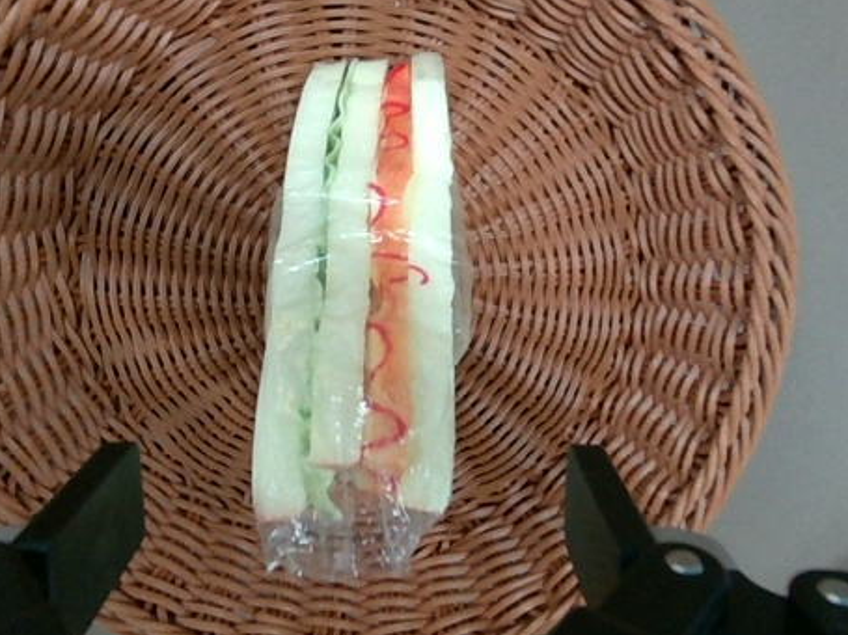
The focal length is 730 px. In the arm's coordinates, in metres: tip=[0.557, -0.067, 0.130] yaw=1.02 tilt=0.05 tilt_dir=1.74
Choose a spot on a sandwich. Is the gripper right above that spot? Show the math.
Sandwich: at (364, 298)
Where the gripper would land: (360, 444)
Offset right in the image ~ 0.001 m
Offset up in the image ~ 0.029 m
Image right, in the arm's axes = (cos(yaw), sin(yaw)) = (cos(1.02), sin(1.02)) = (0.523, 0.852)
Image up, in the arm's axes = (-sin(yaw), cos(yaw)) = (-0.852, 0.523)
Move = offset right * image right + offset up * image up = 0.001 * (0.523, 0.852) + 0.029 * (-0.852, 0.523) = (-0.024, 0.016) m
New position = tip + move = (0.557, -0.067) + (-0.024, 0.016) = (0.533, -0.051) m
Distance to move = sqrt((-0.024)**2 + 0.016**2) = 0.029 m
Lined up (within 0.02 m)? 0.029 >= 0.02, so no
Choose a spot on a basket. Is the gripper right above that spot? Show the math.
Basket: at (73, 177)
Where the gripper would land: (360, 444)
Offset right in the image ~ -0.109 m
Offset up in the image ~ 0.056 m
Image right, in the arm's axes = (cos(yaw), sin(yaw)) = (cos(1.02), sin(1.02)) = (0.523, 0.852)
Image up, in the arm's axes = (-sin(yaw), cos(yaw)) = (-0.852, 0.523)
Move = offset right * image right + offset up * image up = -0.109 * (0.523, 0.852) + 0.056 * (-0.852, 0.523) = (-0.105, -0.064) m
New position = tip + move = (0.557, -0.067) + (-0.105, -0.064) = (0.452, -0.131) m
Distance to move = sqrt((-0.105)**2 + (-0.064)**2) = 0.123 m
Lined up (within 0.02 m)? 0.123 >= 0.02, so no
